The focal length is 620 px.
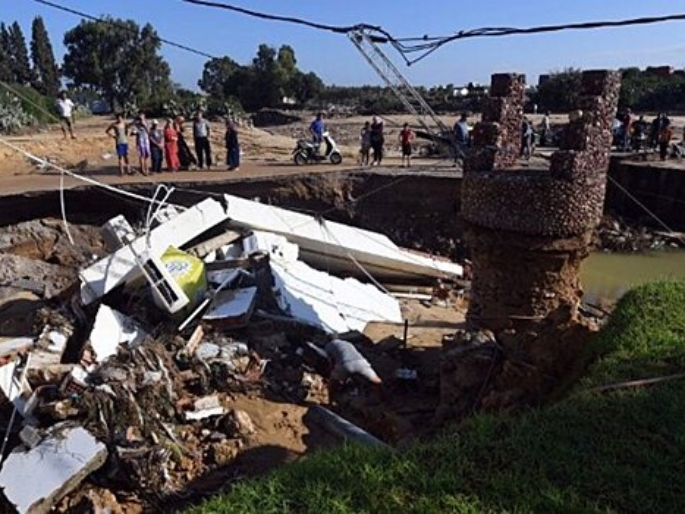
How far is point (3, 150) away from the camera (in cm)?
1594

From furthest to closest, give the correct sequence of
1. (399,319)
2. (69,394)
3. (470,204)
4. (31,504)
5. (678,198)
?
(678,198)
(399,319)
(470,204)
(69,394)
(31,504)

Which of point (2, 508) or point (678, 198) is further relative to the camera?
point (678, 198)

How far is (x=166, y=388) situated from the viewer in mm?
5982

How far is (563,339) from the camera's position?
5210 mm

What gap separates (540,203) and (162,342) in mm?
4394

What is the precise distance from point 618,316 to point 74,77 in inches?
1726

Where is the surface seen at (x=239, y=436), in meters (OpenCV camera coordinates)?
(-0.95, 1.66, 5.72)

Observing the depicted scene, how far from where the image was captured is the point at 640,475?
314cm

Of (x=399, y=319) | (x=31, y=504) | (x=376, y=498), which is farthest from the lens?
(x=399, y=319)

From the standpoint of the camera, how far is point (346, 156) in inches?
695

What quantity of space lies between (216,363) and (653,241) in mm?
12761

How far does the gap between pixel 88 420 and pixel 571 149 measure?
17.7ft

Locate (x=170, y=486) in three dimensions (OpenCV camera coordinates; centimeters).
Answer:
(-140, 187, 502)

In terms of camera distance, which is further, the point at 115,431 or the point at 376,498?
the point at 115,431

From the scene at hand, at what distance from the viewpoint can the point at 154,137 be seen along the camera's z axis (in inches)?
535

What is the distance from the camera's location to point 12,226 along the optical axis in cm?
1083

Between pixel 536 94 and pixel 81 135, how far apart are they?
3193 centimetres

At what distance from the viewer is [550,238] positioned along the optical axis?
6623 millimetres

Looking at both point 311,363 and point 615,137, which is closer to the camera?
point 311,363

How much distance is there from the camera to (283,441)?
5.85 m

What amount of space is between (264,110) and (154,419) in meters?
40.2

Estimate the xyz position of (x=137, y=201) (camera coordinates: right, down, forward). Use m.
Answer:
(-3.89, -1.04, 11.67)
